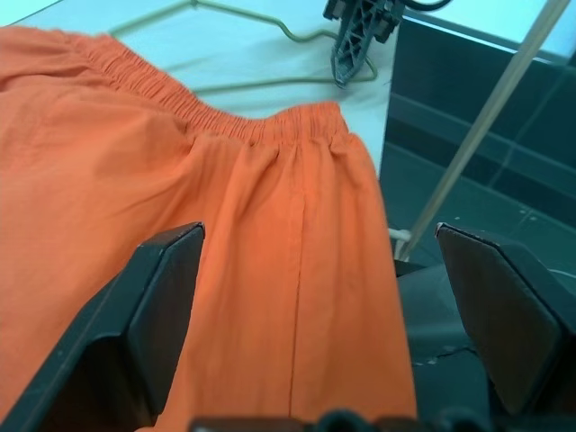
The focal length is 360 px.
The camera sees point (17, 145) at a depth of 0.194 m.
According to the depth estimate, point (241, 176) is 0.208 m from the camera.
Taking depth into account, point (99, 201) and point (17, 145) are 0.064 m apart.
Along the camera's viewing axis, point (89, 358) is 0.058 m out.
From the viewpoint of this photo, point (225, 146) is 0.226 m away.
